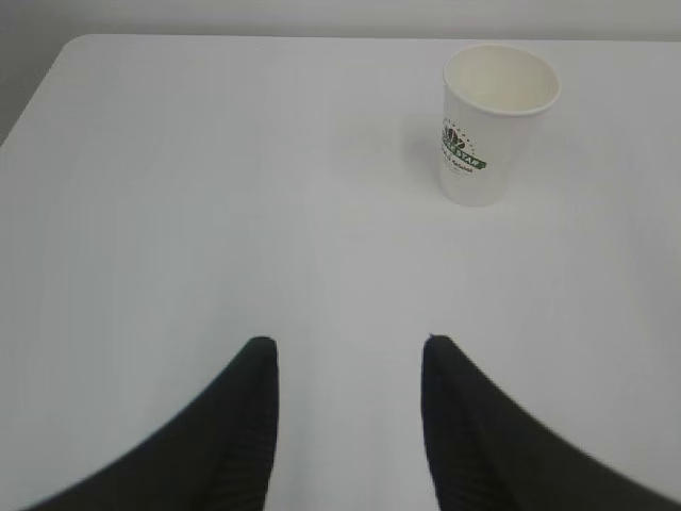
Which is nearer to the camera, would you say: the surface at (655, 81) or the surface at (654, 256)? the surface at (654, 256)
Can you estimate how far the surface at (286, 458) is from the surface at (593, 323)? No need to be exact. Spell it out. twenty-four centimetres
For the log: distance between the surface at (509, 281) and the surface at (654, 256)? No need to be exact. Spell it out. thirteen centimetres
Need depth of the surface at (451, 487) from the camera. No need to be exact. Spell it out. nine centimetres
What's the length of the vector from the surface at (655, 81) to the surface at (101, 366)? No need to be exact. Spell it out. sixty-two centimetres
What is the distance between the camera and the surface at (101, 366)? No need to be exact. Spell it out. thirty-seven centimetres
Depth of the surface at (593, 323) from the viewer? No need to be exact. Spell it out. thirty-nine centimetres
